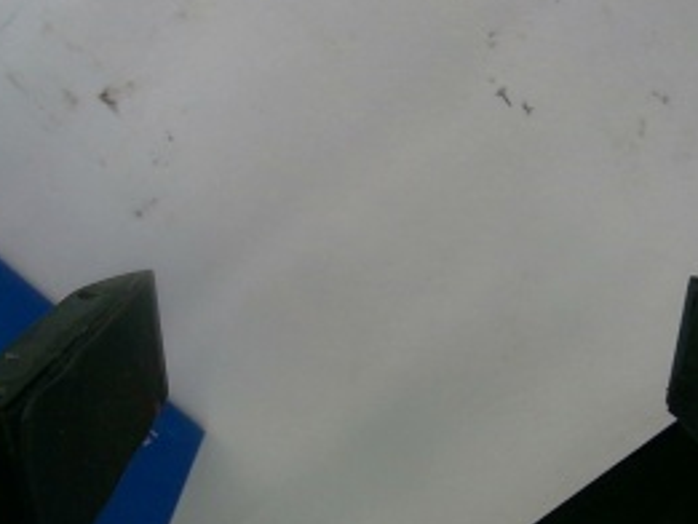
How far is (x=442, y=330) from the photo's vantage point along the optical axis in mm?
241

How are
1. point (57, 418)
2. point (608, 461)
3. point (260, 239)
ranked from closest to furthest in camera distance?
point (57, 418) → point (260, 239) → point (608, 461)

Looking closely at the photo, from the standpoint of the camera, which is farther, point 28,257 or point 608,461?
point 608,461

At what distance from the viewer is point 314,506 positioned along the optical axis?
264mm

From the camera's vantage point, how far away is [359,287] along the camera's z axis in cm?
23.5

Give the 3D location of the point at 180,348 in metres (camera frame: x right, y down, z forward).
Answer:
(-0.069, 0.036, 0.239)

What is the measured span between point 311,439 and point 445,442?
0.059 metres

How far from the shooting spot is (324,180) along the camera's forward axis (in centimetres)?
22.2

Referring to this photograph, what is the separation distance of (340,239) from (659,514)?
204 mm

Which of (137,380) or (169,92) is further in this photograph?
(169,92)

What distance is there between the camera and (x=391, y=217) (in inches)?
8.93

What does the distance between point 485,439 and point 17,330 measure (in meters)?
0.193

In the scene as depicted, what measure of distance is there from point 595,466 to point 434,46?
0.646 feet

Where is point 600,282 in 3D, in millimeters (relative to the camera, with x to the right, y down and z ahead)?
(103, 8, 237)

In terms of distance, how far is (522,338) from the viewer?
243 mm

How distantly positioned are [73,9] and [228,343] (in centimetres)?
13.6

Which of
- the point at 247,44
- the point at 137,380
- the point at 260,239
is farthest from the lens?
the point at 260,239

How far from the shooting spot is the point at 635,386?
25.1cm

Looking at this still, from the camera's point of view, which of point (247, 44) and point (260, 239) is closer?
point (247, 44)

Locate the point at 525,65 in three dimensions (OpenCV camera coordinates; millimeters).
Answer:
(65, -72, 212)

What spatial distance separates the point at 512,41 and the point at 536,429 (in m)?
0.163

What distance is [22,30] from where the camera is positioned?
0.203 meters

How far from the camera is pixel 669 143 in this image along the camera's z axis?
8.73 inches
